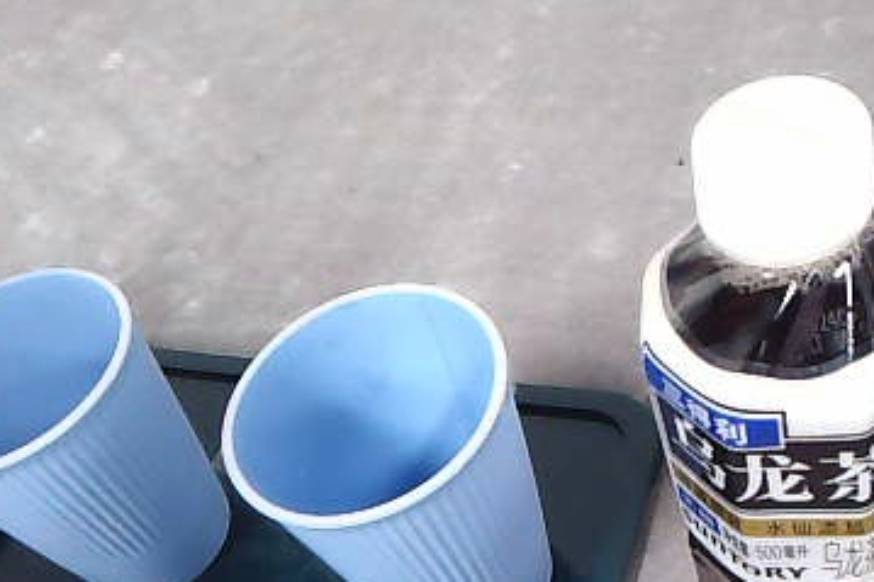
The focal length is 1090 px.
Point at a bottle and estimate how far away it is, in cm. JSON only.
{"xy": [797, 337], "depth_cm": 19.7}
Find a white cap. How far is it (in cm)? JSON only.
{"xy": [782, 147], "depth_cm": 18.6}
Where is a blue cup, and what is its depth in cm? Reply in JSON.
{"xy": [30, 403], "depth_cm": 38.6}
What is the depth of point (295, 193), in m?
0.534
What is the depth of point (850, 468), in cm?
21.0
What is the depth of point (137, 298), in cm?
51.3
